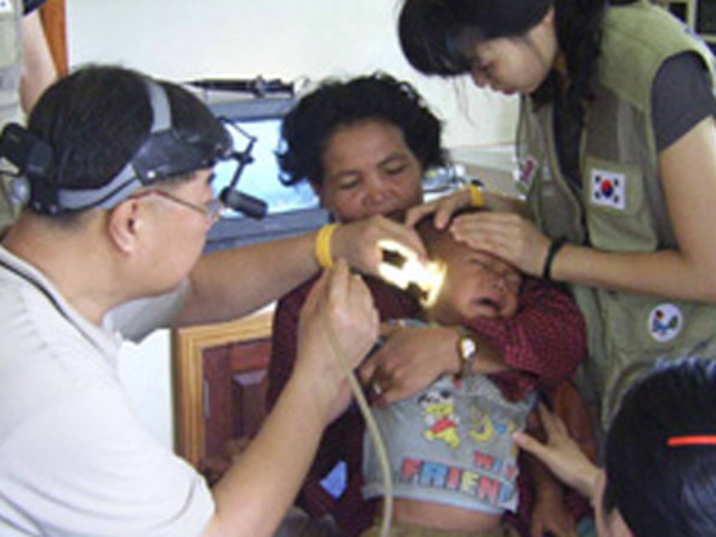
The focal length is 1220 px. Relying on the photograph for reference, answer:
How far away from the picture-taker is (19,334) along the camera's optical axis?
135 centimetres

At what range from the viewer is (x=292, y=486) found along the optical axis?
1.45m

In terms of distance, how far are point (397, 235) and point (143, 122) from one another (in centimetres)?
50

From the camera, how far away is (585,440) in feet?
6.29

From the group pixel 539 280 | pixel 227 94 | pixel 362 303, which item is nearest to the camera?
pixel 362 303

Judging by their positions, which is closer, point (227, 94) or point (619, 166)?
point (619, 166)

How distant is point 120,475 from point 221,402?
1.94 metres

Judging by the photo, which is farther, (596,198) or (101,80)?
(596,198)

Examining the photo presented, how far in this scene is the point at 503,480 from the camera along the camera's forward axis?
1.74 m

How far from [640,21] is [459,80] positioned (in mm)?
2039

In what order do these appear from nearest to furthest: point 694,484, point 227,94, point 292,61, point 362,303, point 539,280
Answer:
point 694,484, point 362,303, point 539,280, point 227,94, point 292,61

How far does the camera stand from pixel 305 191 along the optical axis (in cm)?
311

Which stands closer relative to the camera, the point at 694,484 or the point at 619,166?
the point at 694,484

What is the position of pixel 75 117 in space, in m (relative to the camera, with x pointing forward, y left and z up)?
(1.40, 0.32, 0.17)

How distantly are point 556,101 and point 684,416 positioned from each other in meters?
0.68

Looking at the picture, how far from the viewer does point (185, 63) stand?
3.41 meters

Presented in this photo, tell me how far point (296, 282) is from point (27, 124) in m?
0.59

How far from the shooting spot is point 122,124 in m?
1.39

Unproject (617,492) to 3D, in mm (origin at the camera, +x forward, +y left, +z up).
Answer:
(1313, -281, -242)

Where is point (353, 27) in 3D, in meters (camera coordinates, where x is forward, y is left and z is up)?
(3.67, 0.01, 0.72)

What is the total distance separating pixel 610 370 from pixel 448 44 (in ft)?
1.82

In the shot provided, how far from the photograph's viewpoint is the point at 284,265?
1890 millimetres

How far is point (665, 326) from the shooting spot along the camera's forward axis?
1819mm
